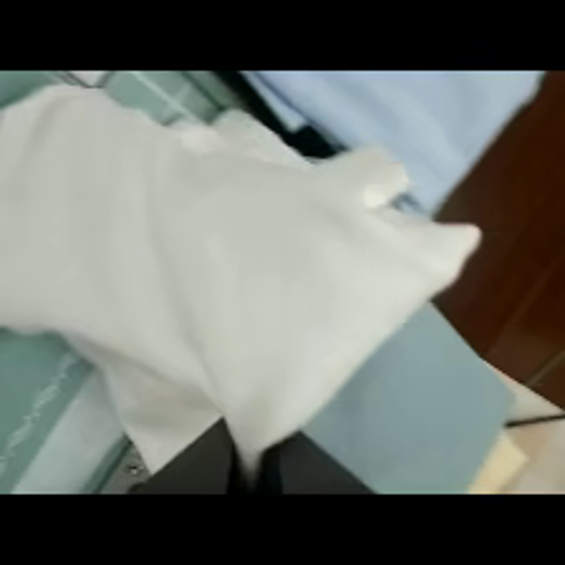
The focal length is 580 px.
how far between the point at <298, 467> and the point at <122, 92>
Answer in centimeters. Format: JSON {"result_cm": 36.2}
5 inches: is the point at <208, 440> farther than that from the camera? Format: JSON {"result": true}
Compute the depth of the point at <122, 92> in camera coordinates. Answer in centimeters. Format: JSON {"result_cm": 42.7}
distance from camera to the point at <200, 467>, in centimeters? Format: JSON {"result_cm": 14.5}
